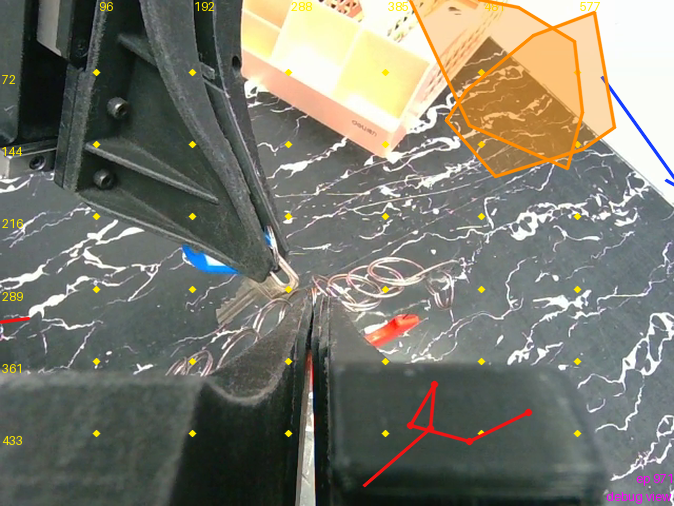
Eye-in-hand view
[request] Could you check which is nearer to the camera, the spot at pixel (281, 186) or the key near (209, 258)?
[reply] key near (209, 258)
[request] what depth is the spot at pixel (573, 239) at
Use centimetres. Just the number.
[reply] 43.7
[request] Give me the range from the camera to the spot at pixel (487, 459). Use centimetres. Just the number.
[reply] 3.2
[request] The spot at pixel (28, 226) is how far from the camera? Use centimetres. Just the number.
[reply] 38.1
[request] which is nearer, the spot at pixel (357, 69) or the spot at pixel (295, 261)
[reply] spot at pixel (295, 261)
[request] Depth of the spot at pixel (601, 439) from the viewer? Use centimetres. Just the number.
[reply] 34.5
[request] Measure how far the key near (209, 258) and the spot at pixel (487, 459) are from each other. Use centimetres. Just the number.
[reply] 16.4
